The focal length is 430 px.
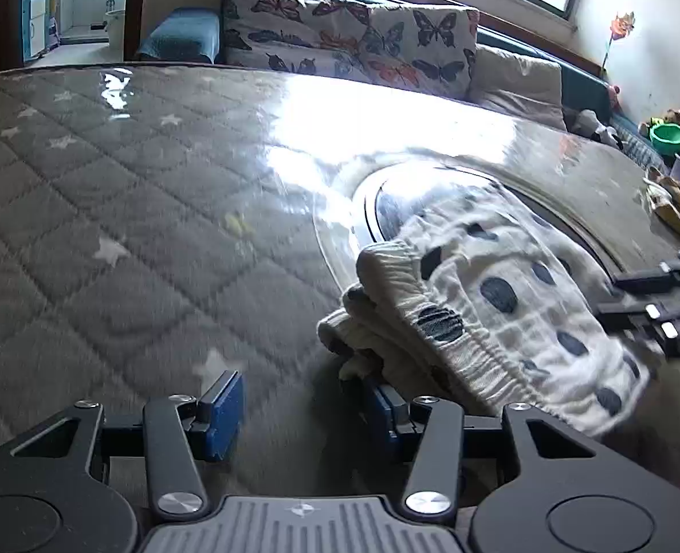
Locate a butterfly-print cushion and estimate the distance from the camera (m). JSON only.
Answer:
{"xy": [353, 34], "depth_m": 1.745}

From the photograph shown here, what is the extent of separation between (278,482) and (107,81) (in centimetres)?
50.3

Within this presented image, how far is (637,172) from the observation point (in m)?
0.737

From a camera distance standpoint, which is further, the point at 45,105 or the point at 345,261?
the point at 45,105

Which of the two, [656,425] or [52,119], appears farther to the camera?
[52,119]

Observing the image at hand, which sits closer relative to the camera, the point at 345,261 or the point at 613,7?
the point at 345,261

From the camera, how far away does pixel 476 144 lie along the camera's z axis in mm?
522

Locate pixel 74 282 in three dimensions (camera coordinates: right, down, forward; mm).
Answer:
(-150, 3, 209)

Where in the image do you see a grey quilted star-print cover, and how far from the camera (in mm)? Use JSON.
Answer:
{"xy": [34, 217], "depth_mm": 237}

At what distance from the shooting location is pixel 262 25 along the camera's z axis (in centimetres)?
161.9

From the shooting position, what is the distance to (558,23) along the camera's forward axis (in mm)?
2725

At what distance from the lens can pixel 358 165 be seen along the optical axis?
1.270ft

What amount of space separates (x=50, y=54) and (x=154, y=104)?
374.4 centimetres

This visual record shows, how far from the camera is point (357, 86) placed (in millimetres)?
584

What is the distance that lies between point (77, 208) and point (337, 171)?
0.218 meters

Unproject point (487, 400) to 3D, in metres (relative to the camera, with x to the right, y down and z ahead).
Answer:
(0.056, 0.046, 0.150)

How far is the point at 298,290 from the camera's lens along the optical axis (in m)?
0.249

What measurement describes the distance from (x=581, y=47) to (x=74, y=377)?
12.625 ft

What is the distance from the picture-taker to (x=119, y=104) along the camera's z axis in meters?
0.390
